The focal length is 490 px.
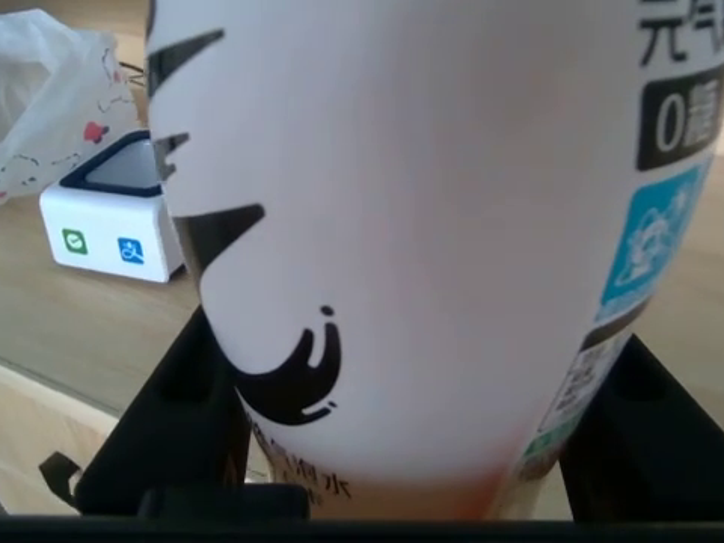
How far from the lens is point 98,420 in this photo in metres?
0.243

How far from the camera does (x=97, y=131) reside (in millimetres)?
491

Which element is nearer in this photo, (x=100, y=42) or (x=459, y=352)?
(x=459, y=352)

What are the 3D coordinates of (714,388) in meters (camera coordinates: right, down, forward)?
(0.179, 0.060, 0.251)

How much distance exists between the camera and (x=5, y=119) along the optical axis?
57.5 centimetres

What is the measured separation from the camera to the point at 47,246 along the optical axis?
1.226 ft

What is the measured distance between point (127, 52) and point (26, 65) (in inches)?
10.39

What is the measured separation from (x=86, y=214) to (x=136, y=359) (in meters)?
0.112

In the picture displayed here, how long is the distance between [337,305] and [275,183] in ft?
0.055

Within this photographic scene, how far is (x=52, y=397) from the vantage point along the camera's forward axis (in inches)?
9.98

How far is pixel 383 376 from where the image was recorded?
0.065m

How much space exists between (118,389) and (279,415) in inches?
8.30

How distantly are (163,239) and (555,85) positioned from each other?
30.0 cm

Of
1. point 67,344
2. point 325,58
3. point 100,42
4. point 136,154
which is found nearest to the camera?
point 325,58

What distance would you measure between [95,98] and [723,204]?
0.591m

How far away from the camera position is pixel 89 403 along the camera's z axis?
0.242 meters

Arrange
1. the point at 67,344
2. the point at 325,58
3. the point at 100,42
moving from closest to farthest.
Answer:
the point at 325,58 < the point at 67,344 < the point at 100,42

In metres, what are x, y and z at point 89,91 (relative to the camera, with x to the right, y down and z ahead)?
(-0.268, -0.177, 0.478)

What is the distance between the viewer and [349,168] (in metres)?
0.053

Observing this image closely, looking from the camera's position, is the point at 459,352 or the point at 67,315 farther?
the point at 67,315

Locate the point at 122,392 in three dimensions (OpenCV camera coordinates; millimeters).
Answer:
(-121, 62, 248)

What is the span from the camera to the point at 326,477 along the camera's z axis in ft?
0.255

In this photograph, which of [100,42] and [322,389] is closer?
[322,389]
